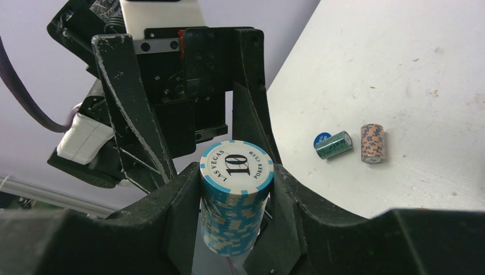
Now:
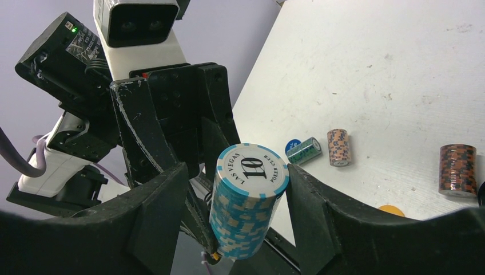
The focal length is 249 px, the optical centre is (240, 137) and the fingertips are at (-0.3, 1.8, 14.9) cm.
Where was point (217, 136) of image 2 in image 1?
[245, 101]
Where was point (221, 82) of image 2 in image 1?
[256, 47]
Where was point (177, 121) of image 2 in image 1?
[209, 84]
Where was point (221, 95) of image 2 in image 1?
[255, 60]
